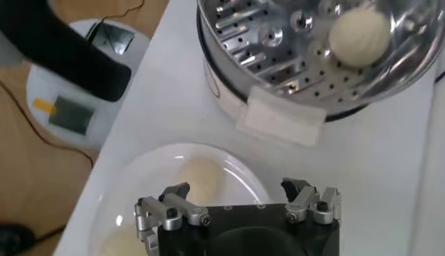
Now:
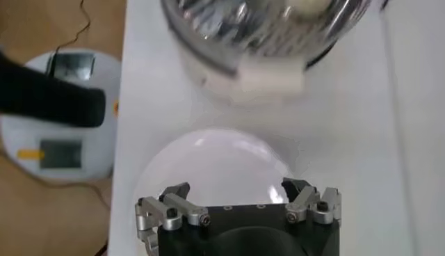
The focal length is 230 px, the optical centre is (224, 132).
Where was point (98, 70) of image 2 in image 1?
[132, 49]
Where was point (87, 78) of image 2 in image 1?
[121, 53]
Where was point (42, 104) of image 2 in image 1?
[69, 64]
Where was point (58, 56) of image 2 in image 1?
[103, 25]
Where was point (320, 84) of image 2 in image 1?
[339, 136]
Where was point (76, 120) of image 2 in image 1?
[96, 89]
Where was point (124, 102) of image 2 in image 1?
[135, 89]
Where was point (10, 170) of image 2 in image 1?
[23, 114]
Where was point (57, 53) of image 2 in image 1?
[102, 22]
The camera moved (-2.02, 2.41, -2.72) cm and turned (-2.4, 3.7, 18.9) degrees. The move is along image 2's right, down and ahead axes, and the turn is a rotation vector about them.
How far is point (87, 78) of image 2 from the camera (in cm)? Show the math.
In image 1: (121, 53)
Lens distortion: small
Without the rotation = (121, 53) rotated by (2.4, -3.7, -18.9) degrees = (78, 81)
Parallax in x = 78 - 87 = -9 px, too small to triangulate
Depth by eye: about 99.5 cm
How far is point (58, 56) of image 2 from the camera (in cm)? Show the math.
In image 1: (103, 25)
Lens distortion: small
Without the rotation = (103, 25) rotated by (2.4, -3.7, -18.9) degrees = (49, 59)
Parallax in x = 49 - 58 = -9 px, too small to triangulate
Depth by eye: about 99.4 cm
